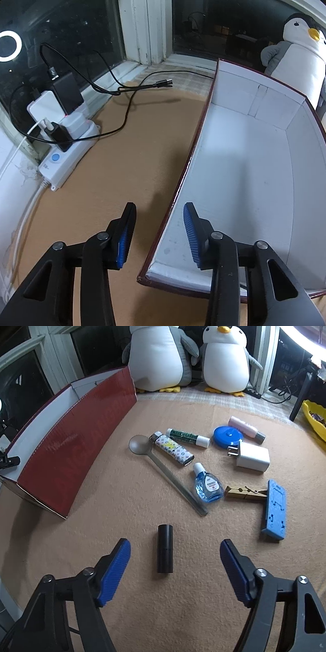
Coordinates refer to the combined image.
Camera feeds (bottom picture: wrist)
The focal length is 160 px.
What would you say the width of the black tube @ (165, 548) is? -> My estimate is 1.7 cm.
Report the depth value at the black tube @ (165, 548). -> 15.5 cm from the camera.
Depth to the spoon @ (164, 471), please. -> About 20.9 cm.
